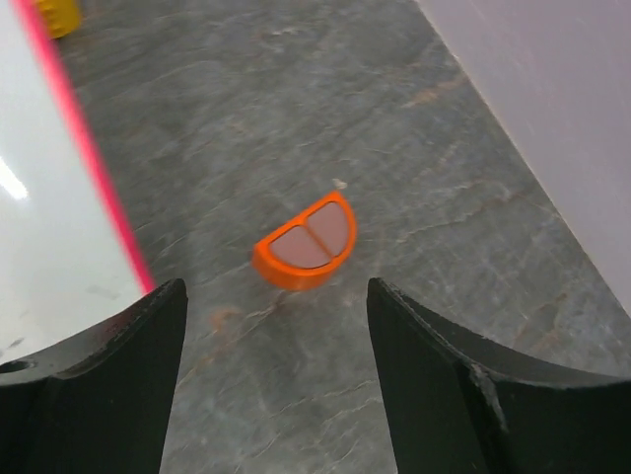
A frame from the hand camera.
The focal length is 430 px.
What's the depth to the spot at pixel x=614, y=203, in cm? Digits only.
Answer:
32
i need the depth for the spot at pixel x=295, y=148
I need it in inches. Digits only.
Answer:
12
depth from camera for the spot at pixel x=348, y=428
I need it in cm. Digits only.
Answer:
24
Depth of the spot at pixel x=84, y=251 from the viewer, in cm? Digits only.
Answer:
19
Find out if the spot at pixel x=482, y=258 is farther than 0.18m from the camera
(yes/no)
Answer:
Yes
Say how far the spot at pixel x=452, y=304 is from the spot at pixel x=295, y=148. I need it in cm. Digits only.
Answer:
15
